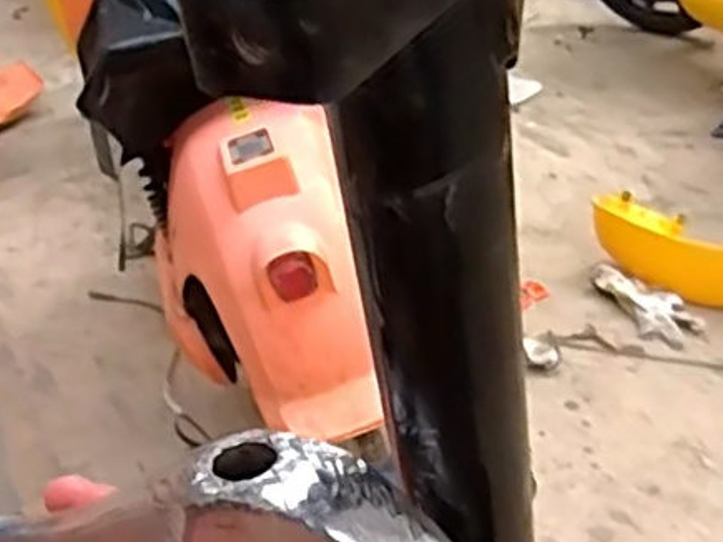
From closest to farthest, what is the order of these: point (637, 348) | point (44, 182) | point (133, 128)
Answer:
point (133, 128), point (637, 348), point (44, 182)

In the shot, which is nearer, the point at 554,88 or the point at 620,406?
the point at 620,406

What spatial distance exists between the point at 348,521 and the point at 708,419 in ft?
3.585

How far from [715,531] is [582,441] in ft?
0.635

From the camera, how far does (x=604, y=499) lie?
1103mm

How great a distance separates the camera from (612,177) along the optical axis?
1.850 metres

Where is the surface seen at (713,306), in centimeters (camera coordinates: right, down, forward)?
(49.5, 5.1, 142.3)

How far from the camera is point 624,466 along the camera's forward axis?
3.758 feet

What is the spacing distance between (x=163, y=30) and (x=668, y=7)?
6.786 ft

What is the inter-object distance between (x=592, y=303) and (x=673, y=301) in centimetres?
11.2

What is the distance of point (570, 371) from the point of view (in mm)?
1301

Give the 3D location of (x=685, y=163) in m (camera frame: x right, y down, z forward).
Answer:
(0.598, -0.197, 1.880)

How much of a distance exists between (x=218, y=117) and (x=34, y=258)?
68.3 centimetres

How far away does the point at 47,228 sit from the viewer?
159.4 cm

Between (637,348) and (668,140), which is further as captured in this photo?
(668,140)

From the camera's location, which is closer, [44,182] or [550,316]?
[550,316]

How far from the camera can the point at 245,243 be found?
85.8 centimetres

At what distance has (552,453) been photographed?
118.1cm

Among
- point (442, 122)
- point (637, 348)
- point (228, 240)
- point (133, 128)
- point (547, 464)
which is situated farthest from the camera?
point (637, 348)

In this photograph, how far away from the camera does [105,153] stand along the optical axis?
102.3cm

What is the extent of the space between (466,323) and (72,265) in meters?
1.359

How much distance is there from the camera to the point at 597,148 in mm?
1965

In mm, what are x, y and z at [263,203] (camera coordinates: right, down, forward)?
(-82, -56, 850)
